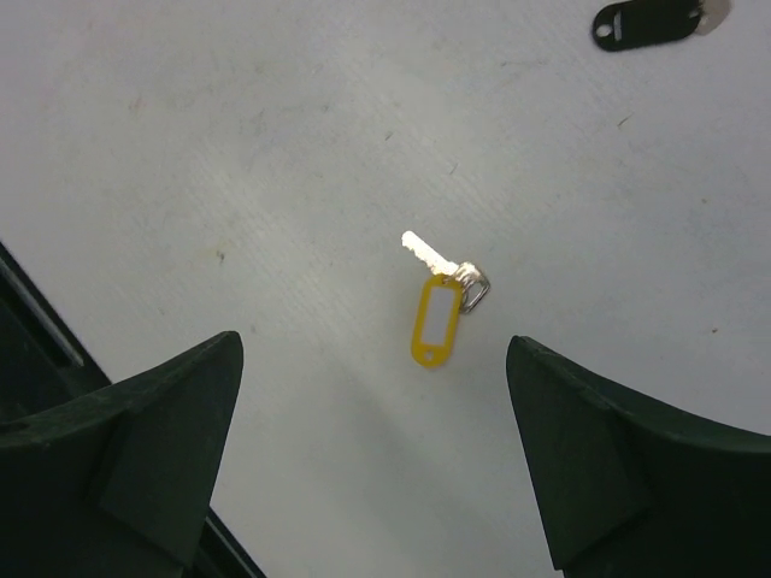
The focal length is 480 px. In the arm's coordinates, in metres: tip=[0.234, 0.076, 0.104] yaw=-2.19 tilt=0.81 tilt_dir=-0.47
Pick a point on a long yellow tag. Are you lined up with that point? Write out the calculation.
Long yellow tag: pixel (431, 336)
Spot straight below the gripper: (407, 308)
Offset right in the image: about 0.014 m
Offset up in the image: about -0.012 m
Image right, in the arm's axes = (cos(yaw), sin(yaw)) = (cos(-2.19), sin(-2.19)) = (-0.580, -0.814)
Image up, in the arm's axes = (-sin(yaw), cos(yaw)) = (0.814, -0.580)
Move = offset right * image right + offset up * image up = 0.014 * (-0.580, -0.814) + (-0.012) * (0.814, -0.580) = (-0.018, -0.004) m
Goal = tip + move = (0.234, 0.076) + (-0.018, -0.004) = (0.216, 0.072) m
Distance to move = sqrt((-0.018)^2 + (-0.004)^2) = 0.018 m
Lined up (within 0.02 m)? 0.018 < 0.02, so yes
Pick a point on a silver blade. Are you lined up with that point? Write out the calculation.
Silver blade: pixel (437, 264)
Spot straight below the gripper: (407, 308)
Offset right in the image: about 0.016 m
Offset up in the image: about 0.025 m
Image right, in the arm's axes = (cos(yaw), sin(yaw)) = (cos(-2.19), sin(-2.19)) = (-0.580, -0.814)
Image up, in the arm's axes = (-sin(yaw), cos(yaw)) = (0.814, -0.580)
Move = offset right * image right + offset up * image up = 0.016 * (-0.580, -0.814) + 0.025 * (0.814, -0.580) = (0.011, -0.028) m
Goal = tip + move = (0.234, 0.076) + (0.011, -0.028) = (0.245, 0.048) m
Distance to move = sqrt(0.011^2 + (-0.028)^2) = 0.030 m
Lined up (within 0.02 m)? 0.030 >= 0.02, so no
